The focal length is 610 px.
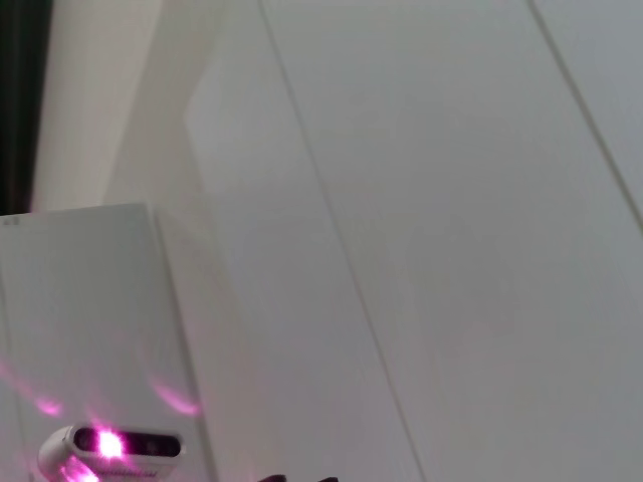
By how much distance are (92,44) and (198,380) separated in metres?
0.984

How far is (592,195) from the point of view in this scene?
1.518 ft

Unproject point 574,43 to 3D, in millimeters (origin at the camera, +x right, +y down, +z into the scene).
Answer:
(185, -150, 461)

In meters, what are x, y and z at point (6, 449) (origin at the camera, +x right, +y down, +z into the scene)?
(-0.641, 0.412, 1.222)

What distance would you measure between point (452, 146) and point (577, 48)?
0.477ft

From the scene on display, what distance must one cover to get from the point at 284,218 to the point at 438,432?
0.371 meters

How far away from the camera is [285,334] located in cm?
91.4

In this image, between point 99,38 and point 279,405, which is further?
point 99,38

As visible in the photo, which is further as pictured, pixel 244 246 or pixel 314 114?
pixel 244 246

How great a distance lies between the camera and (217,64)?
3.257 feet

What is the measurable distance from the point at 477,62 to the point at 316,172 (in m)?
0.291

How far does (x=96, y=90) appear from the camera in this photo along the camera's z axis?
5.649ft

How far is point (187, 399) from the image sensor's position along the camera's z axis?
1352 millimetres

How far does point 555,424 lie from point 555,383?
36mm

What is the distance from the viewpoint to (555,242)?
0.495 meters

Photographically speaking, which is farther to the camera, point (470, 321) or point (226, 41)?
point (226, 41)

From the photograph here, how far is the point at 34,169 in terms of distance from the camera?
113.39 inches

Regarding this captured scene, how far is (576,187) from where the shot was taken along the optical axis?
18.64 inches

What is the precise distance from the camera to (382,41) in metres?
0.643

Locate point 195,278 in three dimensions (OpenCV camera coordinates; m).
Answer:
(-0.272, 0.073, 1.247)

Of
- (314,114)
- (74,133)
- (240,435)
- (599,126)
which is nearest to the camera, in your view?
(599,126)

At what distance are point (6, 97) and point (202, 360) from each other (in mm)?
1929

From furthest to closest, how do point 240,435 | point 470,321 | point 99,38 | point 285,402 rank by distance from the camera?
point 99,38 → point 240,435 → point 285,402 → point 470,321
